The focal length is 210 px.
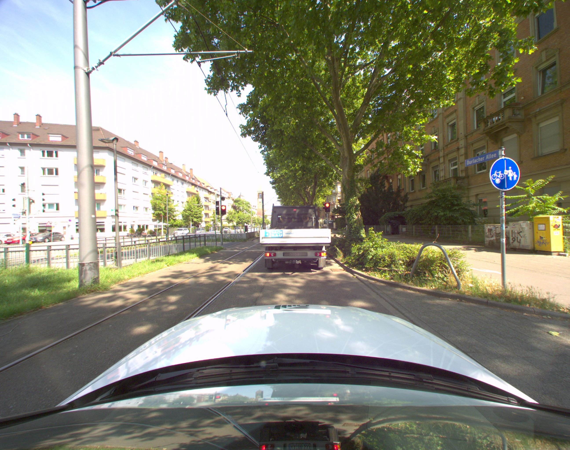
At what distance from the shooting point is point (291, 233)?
6.36 m

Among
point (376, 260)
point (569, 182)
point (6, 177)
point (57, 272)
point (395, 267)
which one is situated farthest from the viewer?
point (6, 177)

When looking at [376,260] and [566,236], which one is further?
[566,236]

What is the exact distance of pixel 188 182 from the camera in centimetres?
6474

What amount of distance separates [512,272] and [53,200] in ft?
175

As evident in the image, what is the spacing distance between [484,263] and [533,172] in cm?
1183

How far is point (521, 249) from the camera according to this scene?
8.18 m

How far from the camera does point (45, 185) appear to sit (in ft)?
113

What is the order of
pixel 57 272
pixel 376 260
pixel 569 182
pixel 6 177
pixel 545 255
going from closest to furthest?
pixel 376 260 → pixel 57 272 → pixel 545 255 → pixel 569 182 → pixel 6 177

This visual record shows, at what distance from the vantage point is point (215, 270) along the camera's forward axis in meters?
7.36

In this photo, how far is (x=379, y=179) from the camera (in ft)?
88.1

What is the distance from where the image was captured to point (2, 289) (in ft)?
16.2

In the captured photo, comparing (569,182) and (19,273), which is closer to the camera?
(19,273)

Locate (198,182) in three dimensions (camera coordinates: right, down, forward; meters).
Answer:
(-31.34, -14.07, 73.47)

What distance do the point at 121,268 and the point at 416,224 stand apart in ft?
60.0

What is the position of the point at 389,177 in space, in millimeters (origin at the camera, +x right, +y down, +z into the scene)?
(15480, -7023, 32983)

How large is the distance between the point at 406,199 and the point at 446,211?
41.9 ft

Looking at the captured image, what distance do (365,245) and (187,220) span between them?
47.0 m

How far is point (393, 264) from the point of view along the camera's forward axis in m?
5.80

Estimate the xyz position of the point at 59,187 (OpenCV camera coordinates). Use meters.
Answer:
(-37.56, -5.81, 34.95)

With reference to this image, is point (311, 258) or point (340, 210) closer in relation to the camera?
point (311, 258)

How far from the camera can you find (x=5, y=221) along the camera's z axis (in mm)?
33518

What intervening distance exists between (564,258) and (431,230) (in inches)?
403
